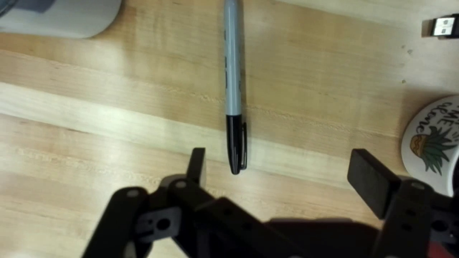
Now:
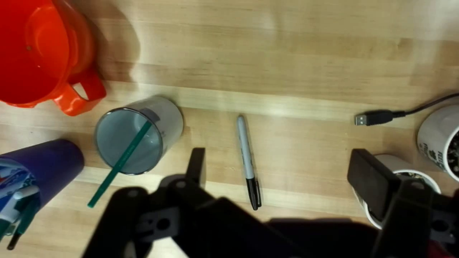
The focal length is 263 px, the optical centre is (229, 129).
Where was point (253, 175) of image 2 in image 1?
[240, 111]
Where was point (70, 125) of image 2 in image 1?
out of view
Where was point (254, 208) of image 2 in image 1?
[234, 172]
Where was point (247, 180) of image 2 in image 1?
[228, 118]
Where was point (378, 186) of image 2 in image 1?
on the gripper
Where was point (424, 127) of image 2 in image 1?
out of view
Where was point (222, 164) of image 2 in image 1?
[188, 87]
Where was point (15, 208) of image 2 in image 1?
out of view
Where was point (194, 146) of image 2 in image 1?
[142, 48]
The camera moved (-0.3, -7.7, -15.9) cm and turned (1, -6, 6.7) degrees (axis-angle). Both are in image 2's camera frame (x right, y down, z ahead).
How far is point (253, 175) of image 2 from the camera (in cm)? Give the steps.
Same point in image 1: (240, 111)
Lens distortion: small
Without the rotation = (240, 111) rotated by (-1, 6, -6.7) degrees = (266, 113)
Disparity in y = 113 − 175 = -62 px
Pixels from centre = 113 − 129 = -16 px
Depth = (focal length × move down − pixels from centre × move ahead) ÷ disparity = (263 × (-7.7) − (-16) × (-15.9)) ÷ (-62) = (-2025.1 − 254.4) ÷ (-62) = -2279.5 ÷ (-62) = 36.8 cm
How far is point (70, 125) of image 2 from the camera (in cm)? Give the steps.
Same point in image 1: out of view, so can't triangulate
Estimated depth ≈ 38.2 cm
